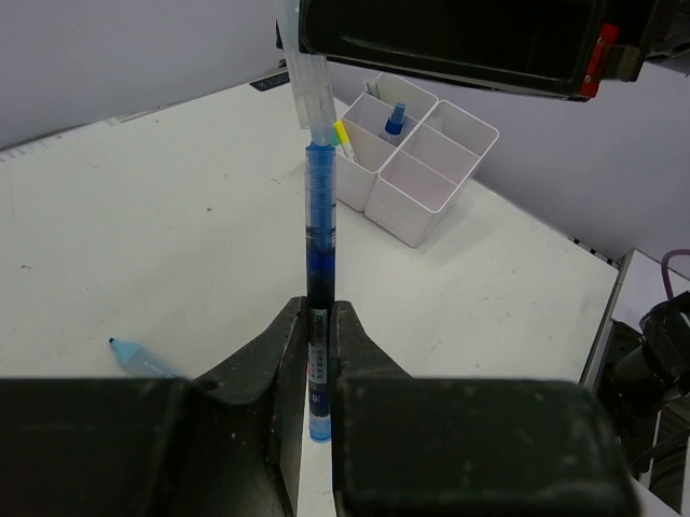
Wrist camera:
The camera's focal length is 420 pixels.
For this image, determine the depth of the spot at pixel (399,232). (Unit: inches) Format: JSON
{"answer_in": 22.7}
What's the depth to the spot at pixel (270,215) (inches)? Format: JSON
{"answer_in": 22.1}
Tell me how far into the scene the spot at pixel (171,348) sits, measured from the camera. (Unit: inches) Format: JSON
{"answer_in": 16.2}
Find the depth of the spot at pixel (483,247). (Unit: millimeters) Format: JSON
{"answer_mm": 616}
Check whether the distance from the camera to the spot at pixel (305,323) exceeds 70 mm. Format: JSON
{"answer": true}
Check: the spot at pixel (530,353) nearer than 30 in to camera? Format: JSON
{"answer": true}
